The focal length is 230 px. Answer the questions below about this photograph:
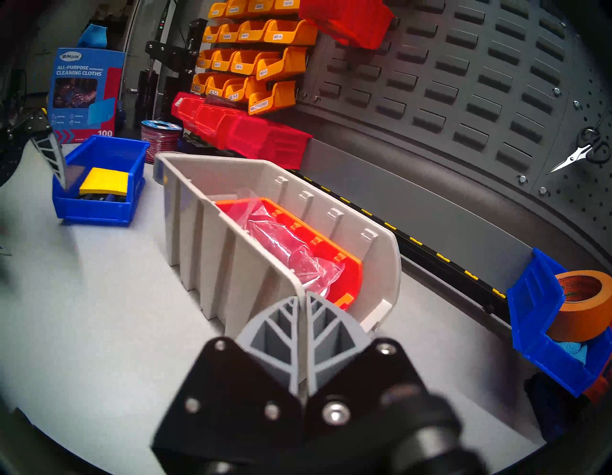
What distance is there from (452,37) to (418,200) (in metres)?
0.283

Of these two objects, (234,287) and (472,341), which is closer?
(234,287)

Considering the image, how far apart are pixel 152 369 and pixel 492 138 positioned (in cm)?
50.2

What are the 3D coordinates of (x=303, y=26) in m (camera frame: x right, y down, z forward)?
(0.003, -0.414, 0.404)

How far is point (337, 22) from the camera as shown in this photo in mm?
301

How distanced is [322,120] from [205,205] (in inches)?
16.55

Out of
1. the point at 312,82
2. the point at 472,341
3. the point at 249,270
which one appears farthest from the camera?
the point at 312,82

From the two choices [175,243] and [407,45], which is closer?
[175,243]

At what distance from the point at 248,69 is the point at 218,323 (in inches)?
21.60

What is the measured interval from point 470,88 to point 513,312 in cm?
33.3

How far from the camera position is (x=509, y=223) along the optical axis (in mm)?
323

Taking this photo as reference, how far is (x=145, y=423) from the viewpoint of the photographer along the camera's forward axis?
12.6cm

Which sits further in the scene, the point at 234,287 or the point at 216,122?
the point at 216,122

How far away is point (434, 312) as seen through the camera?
0.357m

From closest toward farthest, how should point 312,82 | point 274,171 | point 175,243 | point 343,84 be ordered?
point 175,243, point 274,171, point 343,84, point 312,82

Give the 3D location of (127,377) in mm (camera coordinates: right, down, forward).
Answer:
(-131, 107, 148)

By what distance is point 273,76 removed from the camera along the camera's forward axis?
466mm

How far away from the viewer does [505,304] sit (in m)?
0.389

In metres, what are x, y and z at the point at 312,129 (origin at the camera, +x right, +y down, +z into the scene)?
(0.025, -0.241, 0.519)

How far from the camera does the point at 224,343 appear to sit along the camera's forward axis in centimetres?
7.2

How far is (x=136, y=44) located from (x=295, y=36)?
73.64 inches

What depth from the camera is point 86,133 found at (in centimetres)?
47.5

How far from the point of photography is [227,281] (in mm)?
177
